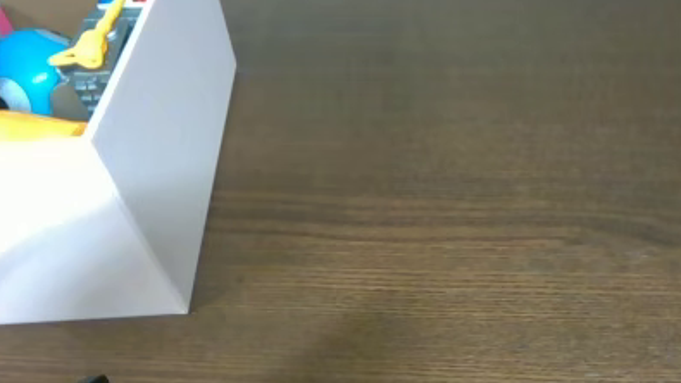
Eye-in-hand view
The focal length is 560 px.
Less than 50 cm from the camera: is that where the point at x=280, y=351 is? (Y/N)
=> Y
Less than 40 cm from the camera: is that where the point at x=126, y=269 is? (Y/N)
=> Y
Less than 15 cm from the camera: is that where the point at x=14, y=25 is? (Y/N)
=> N
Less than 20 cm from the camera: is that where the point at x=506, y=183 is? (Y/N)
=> N
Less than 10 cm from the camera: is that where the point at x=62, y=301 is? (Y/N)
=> N
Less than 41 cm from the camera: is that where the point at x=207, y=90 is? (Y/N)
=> Y
